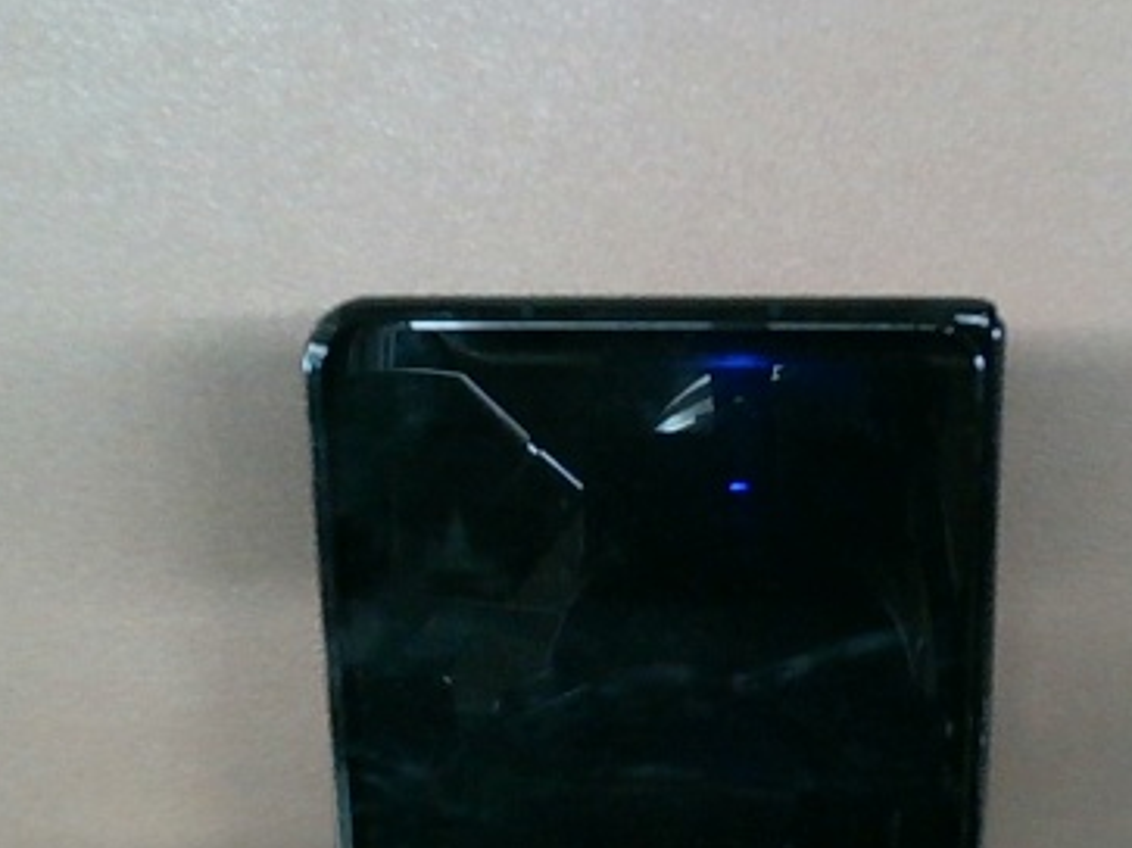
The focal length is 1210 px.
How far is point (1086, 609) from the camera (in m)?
0.17
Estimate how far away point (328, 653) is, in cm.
12.6
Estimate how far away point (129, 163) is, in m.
0.14
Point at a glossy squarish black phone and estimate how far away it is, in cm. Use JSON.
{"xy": [659, 550], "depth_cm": 12.2}
